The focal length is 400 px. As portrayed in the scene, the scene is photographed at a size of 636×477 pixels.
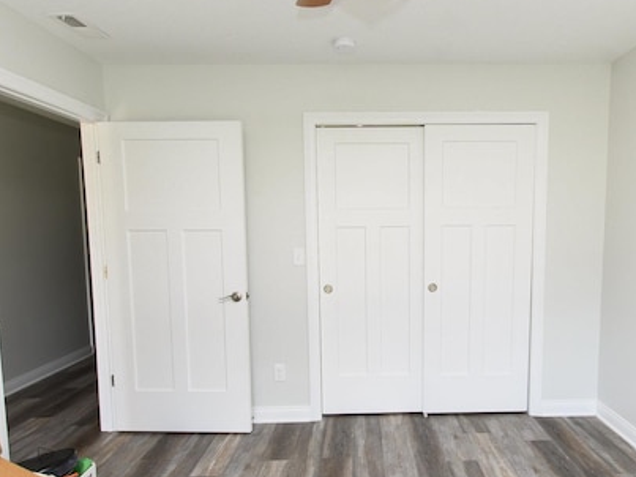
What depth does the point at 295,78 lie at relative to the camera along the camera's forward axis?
2619mm

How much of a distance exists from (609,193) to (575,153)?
0.34 m

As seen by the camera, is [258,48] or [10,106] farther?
[10,106]

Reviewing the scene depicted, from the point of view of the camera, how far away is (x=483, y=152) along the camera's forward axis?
2483mm

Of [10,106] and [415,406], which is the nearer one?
[415,406]

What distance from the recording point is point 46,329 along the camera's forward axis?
157 inches

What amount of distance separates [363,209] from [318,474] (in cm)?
158

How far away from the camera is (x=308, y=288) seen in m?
2.63

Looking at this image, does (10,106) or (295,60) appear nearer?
(295,60)

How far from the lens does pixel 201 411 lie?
8.58ft

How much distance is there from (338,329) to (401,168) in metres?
1.15

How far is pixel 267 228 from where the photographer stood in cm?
267

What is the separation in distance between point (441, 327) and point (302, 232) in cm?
113

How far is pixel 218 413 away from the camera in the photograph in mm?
2594

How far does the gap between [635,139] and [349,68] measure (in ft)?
5.84

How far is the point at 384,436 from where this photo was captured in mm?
2372

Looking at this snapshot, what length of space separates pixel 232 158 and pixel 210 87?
52cm

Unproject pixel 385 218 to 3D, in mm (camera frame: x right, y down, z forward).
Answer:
(468, -125, 2597)

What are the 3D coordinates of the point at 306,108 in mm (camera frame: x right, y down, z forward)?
(-44, -818, 2610)

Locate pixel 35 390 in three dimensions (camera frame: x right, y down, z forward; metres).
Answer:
(-2.27, 1.27, 3.56)

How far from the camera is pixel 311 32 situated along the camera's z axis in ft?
7.19
